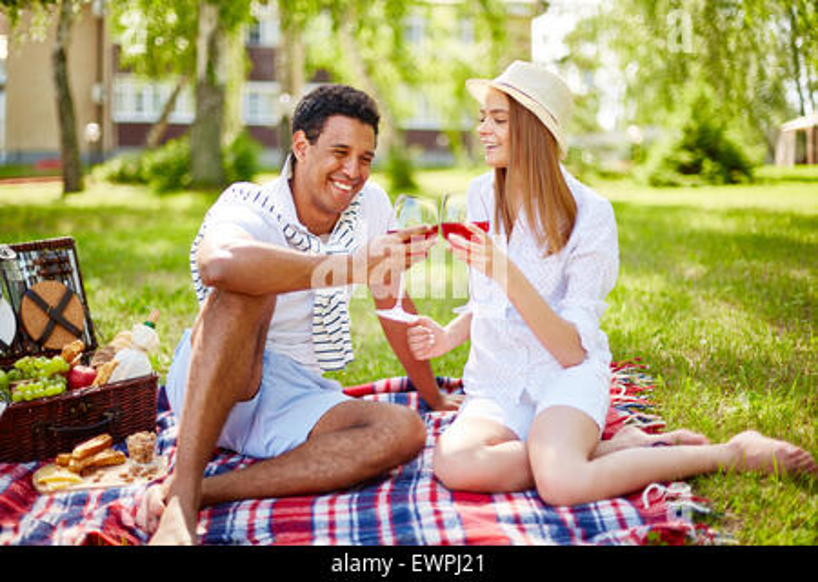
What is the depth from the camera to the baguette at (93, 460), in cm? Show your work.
Opposite edges: (68, 469), (124, 454)
Real span across the line of sight ≈ 23.0 cm
Span in the image = √((124 - 68)² + (469 - 454)²) = 58 px
Focal length ≈ 790 px
Depth = focal length × real span / span in the image = 790 × 23.0 / 58 = 313.3 cm
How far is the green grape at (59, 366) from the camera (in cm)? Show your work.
Opposite edges: (45, 367), (71, 367)
Real span across the line of sight ≈ 11.0 cm
Span in the image = 71 - 45 = 26 px
Depth = focal length × real span / span in the image = 790 × 11.0 / 26 = 334.2 cm
